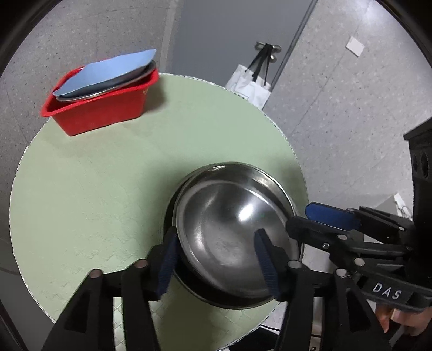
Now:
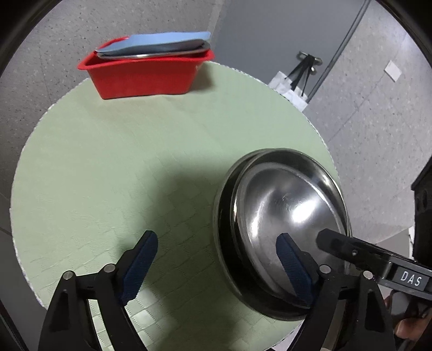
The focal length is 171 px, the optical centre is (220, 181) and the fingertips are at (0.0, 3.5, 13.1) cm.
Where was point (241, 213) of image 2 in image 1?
[181, 233]
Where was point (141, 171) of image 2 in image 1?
[108, 199]
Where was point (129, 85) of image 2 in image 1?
[88, 121]
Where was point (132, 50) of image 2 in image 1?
[85, 90]
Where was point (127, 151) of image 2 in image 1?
[95, 184]
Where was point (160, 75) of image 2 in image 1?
[113, 107]
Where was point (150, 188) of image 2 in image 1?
[118, 213]
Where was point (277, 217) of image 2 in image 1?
[226, 223]
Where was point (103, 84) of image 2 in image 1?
[66, 124]
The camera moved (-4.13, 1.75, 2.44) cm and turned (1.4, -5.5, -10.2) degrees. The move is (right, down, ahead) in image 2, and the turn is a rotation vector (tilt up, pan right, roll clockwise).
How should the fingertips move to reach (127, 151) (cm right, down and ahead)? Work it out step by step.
Match in image 1: (95, 184)
Lens distortion: significant, but it mostly cancels in the depth
With the camera's turn undone = (95, 184) rotated by (-1.4, 5.5, 10.2) degrees = (120, 168)
Shift in y = 168 - 151 = 17 px
Pixels from centre = 168 - 181 = -13 px
Depth = (focal length × move down - pixels from centre × move ahead) / shift = (171 × 1.75 - (-13) × 2.44) / 17 = (299.25 - (-31.72)) / 17 = 330.97 / 17 = 19.5 cm
Right of the camera ≈ -12.0 cm
Down from the camera ≈ -3.9 cm
From the fingertips = (right, down, depth) - fingertips = (-12.0, -3.9, 19.5) - (0.0, 3.5, 13.1) = (-12.0, -7.4, 6.4) cm
Would the fingertips close on that exact spot? no
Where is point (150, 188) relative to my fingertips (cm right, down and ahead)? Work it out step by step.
Match in image 1: (118, 213)
Lens distortion: too large to triangulate
Depth ≈ 18.1 cm
Right of the camera ≈ -7.8 cm
Down from the camera ≈ 0.8 cm
From the fingertips = (right, down, depth) - fingertips = (-7.8, 0.8, 18.1) - (0.0, 3.5, 13.1) = (-7.8, -2.7, 5.0) cm
Would the fingertips close on that exact spot? no
